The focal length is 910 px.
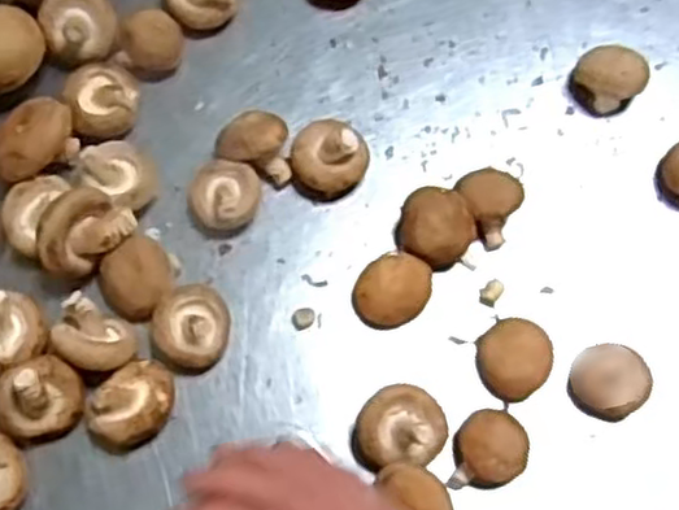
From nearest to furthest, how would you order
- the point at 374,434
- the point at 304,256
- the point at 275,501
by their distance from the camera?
1. the point at 275,501
2. the point at 374,434
3. the point at 304,256

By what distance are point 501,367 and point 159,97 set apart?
10.68 inches

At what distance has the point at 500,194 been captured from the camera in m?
0.525

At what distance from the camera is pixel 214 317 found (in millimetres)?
507

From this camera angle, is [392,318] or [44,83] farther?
[44,83]

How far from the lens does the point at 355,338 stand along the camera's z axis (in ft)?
1.721

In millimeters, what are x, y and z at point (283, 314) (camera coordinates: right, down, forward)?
(-32, 35, 526)

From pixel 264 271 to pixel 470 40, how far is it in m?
0.208

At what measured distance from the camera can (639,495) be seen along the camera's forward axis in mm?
497

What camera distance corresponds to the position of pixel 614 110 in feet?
1.892

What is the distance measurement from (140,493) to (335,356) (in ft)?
0.434

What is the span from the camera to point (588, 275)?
53.8cm

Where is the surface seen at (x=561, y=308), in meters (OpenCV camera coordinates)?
(0.127, 0.031, 0.529)

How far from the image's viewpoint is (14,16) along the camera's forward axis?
0.557 meters

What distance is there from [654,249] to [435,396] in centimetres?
16.2

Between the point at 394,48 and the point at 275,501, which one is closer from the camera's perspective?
the point at 275,501

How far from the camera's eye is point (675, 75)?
1.945 feet

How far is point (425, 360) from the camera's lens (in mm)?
518

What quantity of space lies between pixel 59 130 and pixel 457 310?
0.828 ft

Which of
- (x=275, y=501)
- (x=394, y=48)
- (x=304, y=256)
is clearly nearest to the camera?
(x=275, y=501)

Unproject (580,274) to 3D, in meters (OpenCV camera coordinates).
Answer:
(0.141, 0.011, 0.538)

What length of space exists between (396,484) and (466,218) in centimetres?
15.1

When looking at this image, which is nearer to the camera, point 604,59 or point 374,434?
point 374,434
